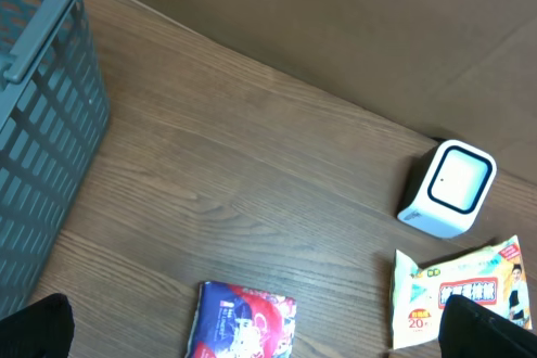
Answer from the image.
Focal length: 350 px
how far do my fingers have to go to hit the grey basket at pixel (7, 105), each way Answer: Shift 17.4 centimetres to the left, 1.6 centimetres up and 18.0 centimetres forward.
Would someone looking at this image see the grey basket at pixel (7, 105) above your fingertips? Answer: Yes.
